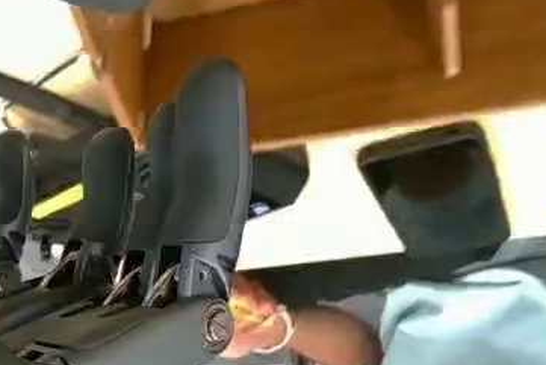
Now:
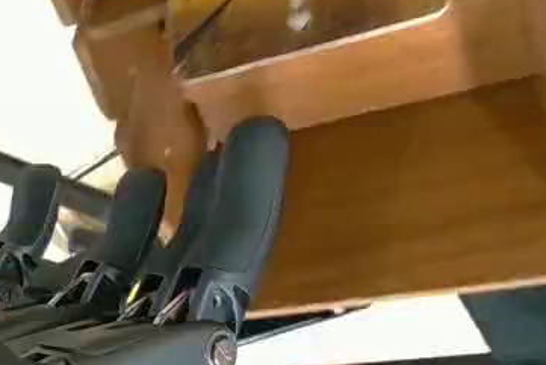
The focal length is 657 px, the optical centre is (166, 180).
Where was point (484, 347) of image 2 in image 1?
[400, 246]
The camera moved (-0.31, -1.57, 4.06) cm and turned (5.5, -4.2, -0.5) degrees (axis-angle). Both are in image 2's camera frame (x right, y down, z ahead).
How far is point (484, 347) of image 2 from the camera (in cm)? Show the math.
In image 1: (400, 246)
Lens distortion: small
Without the rotation = (400, 246) rotated by (-5.5, 4.2, 0.5) degrees = (459, 316)
Shift in y = 316 − 347 = -31 px
Pixels from centre = 316 − 180 = 136 px
Depth = (focal length × move down − pixels from centre × move ahead) ÷ shift = (657 × (-1.57) − 136 × 4.06) ÷ (-31) = (-1031.49 − 552.16) ÷ (-31) = -1583.65 ÷ (-31) = 51.1 cm
